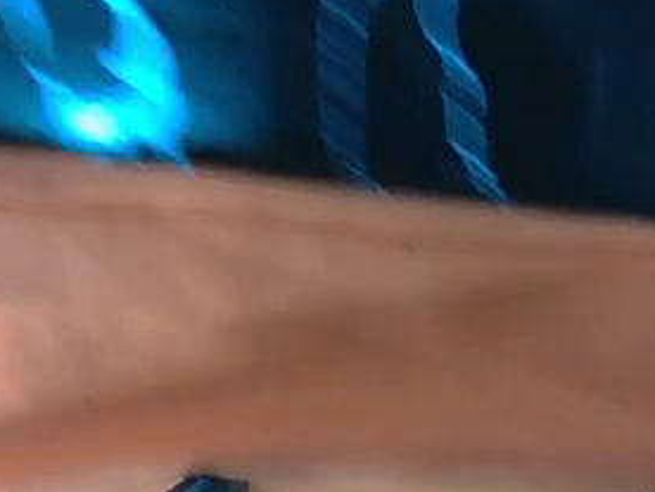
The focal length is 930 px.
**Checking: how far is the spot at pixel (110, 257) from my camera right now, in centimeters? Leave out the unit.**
13.8

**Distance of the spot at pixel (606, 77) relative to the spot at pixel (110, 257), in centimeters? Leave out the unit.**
7.3

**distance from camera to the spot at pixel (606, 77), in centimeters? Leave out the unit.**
12.3

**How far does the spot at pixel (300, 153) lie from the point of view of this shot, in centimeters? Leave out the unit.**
13.2

